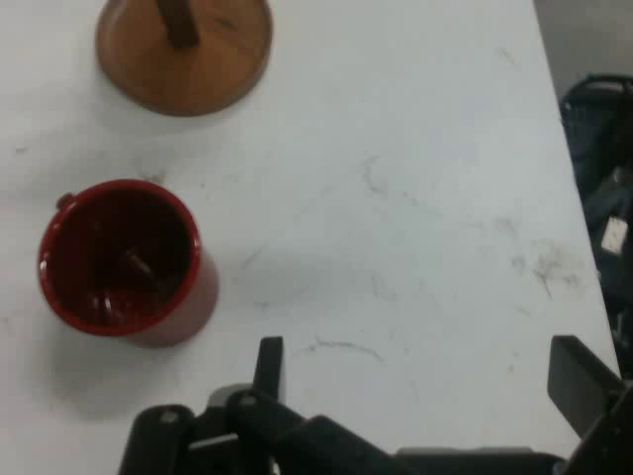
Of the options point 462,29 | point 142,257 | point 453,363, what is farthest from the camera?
point 462,29

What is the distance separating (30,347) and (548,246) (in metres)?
0.389

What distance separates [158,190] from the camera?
0.381m

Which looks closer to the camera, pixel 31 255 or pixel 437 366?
pixel 437 366

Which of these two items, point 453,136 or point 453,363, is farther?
point 453,136

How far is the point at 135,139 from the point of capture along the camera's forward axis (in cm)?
49.8

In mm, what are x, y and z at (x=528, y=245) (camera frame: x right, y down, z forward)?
(157, 7, 448)

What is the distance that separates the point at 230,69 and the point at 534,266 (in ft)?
0.948

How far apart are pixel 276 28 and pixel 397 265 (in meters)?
0.240

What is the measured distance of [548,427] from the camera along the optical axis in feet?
1.329

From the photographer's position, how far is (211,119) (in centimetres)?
50.1

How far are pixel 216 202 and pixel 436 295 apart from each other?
0.609 feet

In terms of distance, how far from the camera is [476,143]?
0.479 meters

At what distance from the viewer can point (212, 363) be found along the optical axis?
432 mm

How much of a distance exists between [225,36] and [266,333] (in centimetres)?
25.8

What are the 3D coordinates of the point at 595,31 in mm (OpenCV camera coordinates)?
(554, -409, 1200)

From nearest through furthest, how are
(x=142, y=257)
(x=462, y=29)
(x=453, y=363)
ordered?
(x=453, y=363), (x=142, y=257), (x=462, y=29)

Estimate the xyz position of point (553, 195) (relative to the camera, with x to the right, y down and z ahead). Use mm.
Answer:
(180, -31, 460)

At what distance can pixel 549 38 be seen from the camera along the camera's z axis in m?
1.202

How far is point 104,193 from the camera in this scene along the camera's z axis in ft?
1.271

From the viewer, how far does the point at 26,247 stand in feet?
1.541

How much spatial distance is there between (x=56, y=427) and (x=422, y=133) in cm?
35.1
